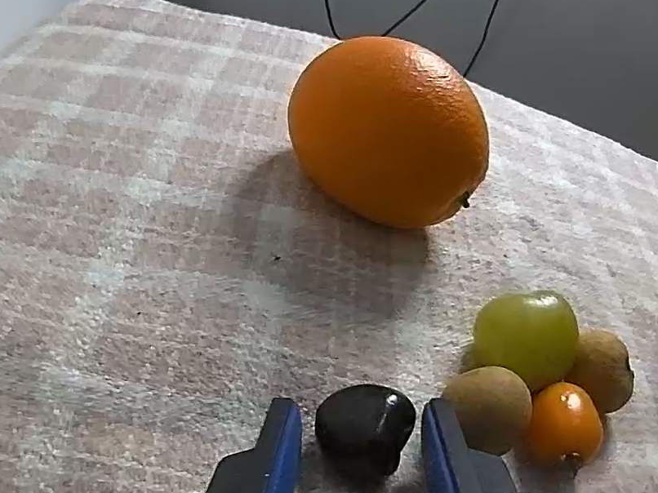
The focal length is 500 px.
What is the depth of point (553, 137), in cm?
29.3
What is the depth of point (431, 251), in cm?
18.5
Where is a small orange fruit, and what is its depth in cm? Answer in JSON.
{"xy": [562, 422], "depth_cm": 12.9}
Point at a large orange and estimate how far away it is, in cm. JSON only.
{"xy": [388, 132], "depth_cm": 15.0}
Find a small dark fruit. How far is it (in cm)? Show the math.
Position in the image: (366, 427)
Opposite edges: (316, 410), (404, 448)
Size in pixels = √((404 − 316)² + (448 − 410)²) = 96 px
Actual size ≈ 2.3 cm
Distance = focal length × actual size ÷ size in pixels = 500 × 2.3 ÷ 96 = 12.0 cm
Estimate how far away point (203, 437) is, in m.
0.113
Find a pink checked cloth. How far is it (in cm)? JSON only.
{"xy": [45, 231], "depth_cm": 13.4}
